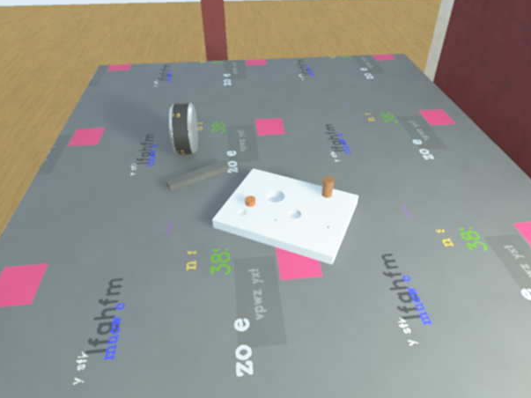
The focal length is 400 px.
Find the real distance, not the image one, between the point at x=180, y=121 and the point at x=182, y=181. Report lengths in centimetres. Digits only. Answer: 9.7
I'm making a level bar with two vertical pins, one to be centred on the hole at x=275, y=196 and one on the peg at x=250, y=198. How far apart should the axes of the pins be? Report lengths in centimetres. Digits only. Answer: 3.9
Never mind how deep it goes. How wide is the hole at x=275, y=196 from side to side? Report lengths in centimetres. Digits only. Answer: 2.9
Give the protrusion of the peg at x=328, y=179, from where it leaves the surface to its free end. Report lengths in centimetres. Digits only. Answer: 2.9
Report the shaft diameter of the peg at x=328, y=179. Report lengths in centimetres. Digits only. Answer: 1.6
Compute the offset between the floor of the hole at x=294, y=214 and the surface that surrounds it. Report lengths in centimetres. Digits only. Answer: 0.7
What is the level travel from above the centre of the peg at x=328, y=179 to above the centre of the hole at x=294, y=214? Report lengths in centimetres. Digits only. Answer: 6.4
